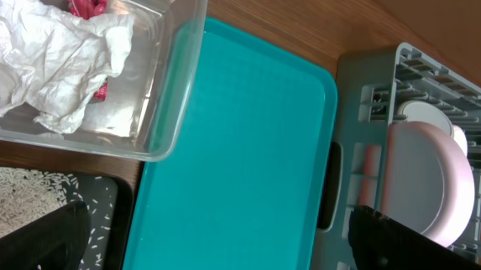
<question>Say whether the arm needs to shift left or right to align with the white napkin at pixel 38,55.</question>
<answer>left</answer>
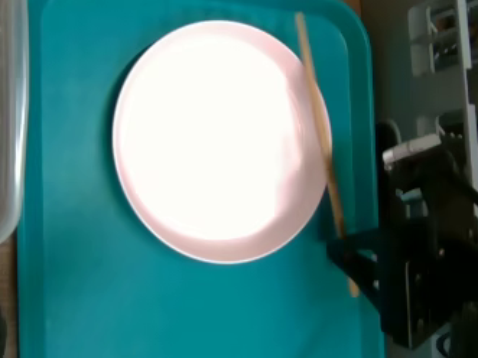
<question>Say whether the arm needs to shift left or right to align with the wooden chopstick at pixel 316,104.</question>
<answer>right</answer>
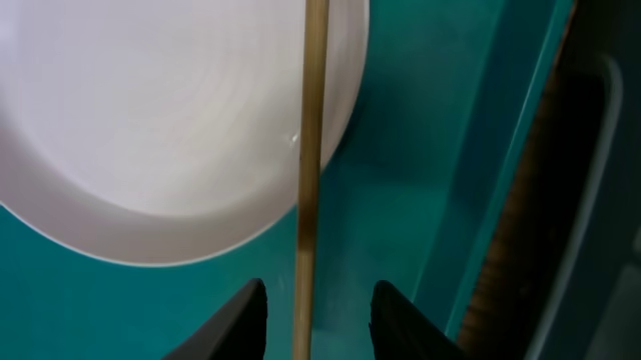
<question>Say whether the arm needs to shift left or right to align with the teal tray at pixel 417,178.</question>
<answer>right</answer>
